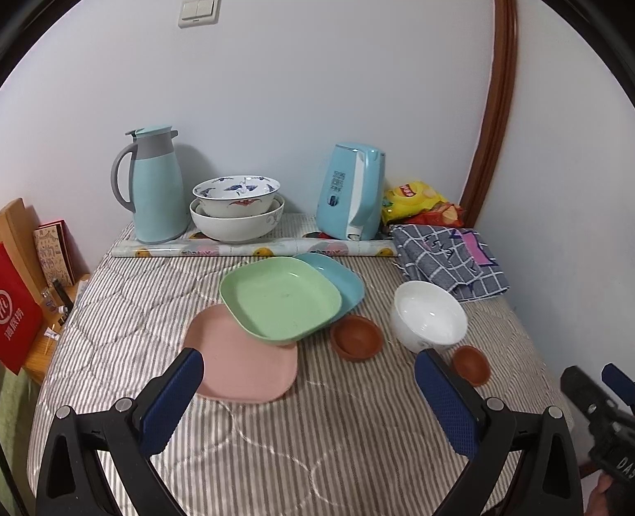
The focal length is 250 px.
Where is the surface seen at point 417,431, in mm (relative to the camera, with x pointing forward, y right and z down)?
(234, 123, 204)

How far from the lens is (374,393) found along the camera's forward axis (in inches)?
10.78

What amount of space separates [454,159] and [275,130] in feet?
1.676

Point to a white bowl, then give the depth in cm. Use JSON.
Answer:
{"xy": [428, 315], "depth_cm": 36.5}

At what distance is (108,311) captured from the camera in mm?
302

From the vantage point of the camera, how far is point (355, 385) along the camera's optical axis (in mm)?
283

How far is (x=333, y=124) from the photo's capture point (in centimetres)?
53.5

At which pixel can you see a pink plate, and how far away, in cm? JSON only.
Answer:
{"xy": [242, 365], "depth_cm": 28.2}

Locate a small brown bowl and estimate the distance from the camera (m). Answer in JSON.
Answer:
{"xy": [357, 336], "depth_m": 0.336}

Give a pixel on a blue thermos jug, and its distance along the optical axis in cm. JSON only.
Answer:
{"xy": [154, 186], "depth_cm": 40.0}

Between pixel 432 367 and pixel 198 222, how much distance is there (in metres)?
0.440

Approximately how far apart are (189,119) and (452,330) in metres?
0.655

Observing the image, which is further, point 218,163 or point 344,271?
point 218,163

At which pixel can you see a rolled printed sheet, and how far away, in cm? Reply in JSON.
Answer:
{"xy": [252, 250], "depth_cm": 45.4}

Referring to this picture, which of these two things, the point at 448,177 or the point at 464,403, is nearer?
the point at 464,403

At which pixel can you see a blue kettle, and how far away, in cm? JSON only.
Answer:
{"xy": [351, 192], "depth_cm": 48.2}

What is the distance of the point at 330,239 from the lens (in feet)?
1.665

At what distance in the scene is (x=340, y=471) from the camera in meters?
0.192

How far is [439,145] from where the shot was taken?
0.605 metres

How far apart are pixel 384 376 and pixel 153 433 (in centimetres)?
29.8

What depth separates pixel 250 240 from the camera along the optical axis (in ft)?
1.538

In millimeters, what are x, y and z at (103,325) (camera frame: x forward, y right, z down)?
(279, -335, 97)

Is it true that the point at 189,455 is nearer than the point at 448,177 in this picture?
Yes
